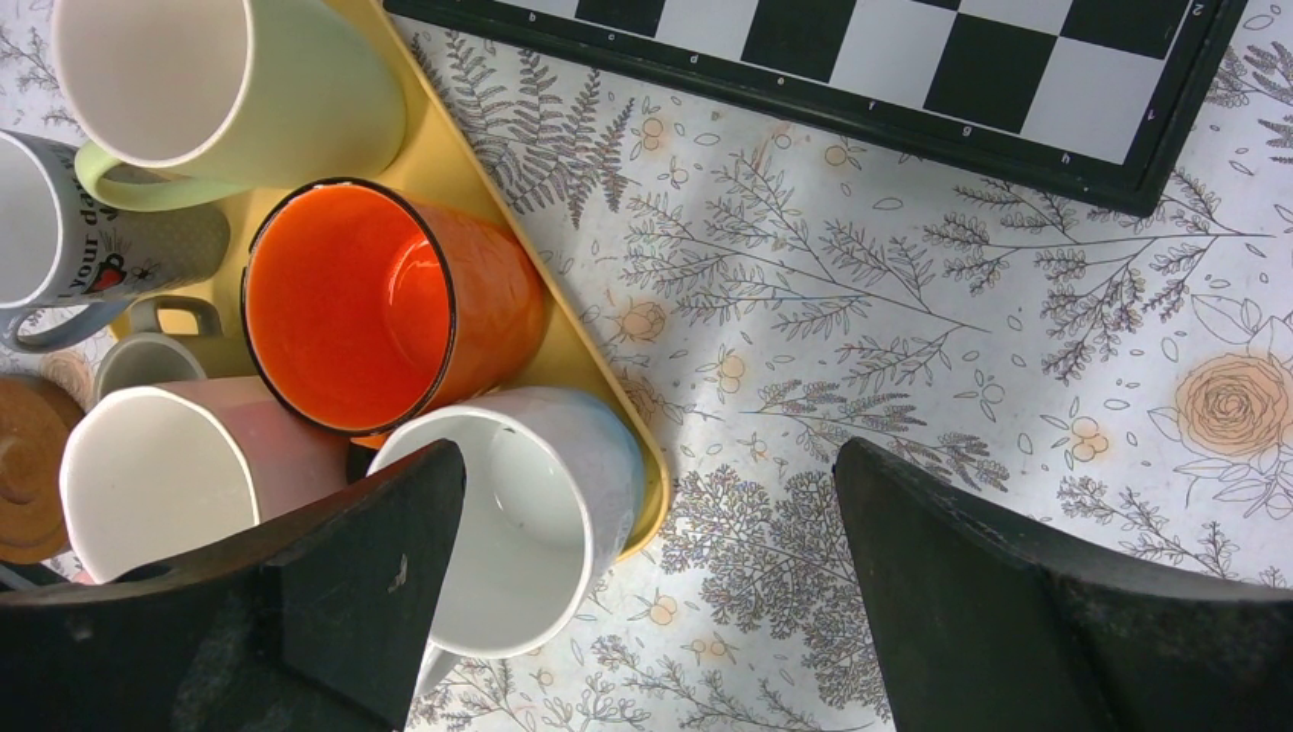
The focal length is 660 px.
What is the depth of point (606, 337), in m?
0.299
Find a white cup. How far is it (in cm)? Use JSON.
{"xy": [195, 461], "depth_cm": 23.9}
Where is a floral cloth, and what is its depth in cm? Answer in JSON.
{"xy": [833, 290], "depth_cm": 27.5}
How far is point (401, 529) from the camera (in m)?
0.111
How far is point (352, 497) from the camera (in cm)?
10.3
